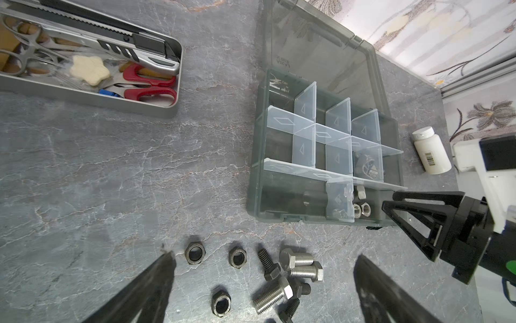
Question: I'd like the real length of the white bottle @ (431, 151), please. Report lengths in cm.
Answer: 11.3 centimetres

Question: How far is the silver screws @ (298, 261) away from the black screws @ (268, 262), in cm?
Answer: 4.7 centimetres

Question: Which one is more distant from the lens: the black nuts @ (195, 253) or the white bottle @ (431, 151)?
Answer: The white bottle

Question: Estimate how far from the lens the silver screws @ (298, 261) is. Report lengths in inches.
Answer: 9.9 inches

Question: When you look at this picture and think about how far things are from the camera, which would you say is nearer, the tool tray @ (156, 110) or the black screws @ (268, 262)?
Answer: The tool tray

